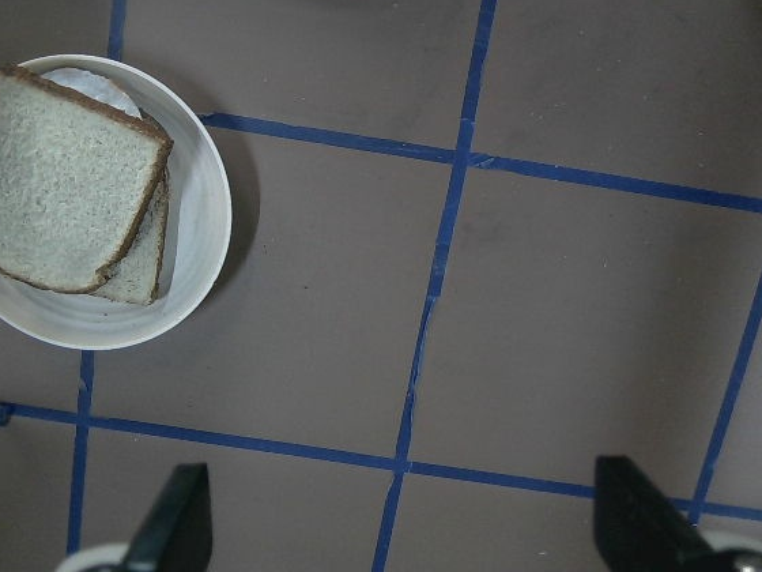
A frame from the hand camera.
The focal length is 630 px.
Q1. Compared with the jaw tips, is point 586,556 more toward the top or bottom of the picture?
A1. bottom

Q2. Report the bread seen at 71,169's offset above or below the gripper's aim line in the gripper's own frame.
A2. up 3.1 inches

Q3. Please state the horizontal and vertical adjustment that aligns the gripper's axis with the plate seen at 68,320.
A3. left 8.5 inches / down 1.1 inches

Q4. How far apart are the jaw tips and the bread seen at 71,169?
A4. 12.6 inches

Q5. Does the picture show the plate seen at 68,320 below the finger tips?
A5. no

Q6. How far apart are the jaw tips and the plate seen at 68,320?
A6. 14.3 inches

